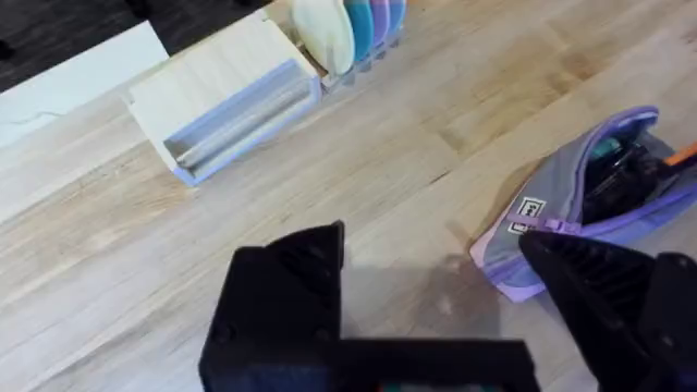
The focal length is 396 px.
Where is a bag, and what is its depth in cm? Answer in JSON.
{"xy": [572, 207], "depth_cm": 33.7}
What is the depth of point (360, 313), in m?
0.404
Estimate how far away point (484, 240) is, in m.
0.402
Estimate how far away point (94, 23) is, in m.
1.679
